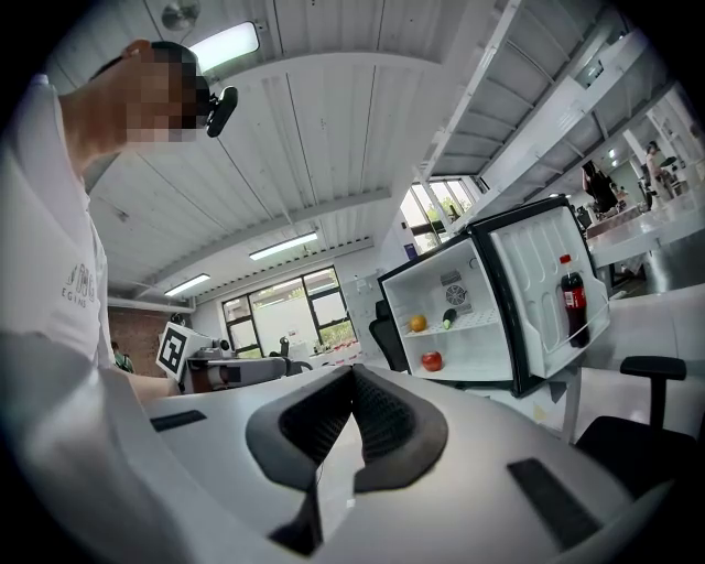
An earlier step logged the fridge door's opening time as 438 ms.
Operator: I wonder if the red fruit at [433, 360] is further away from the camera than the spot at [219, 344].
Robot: yes
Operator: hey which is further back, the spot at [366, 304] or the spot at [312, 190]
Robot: It would be the spot at [366, 304].
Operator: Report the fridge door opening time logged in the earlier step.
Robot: The logged opening time was 438 ms.
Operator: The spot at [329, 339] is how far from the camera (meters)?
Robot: It's 3.78m away.
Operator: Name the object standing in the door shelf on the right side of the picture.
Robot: It is a bottle of dark cola with a red cap and a red label.
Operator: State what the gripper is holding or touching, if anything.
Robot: Nothing; it's empty.
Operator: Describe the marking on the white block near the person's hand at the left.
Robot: It has a black-and-white square fiducial-style pattern on its face.
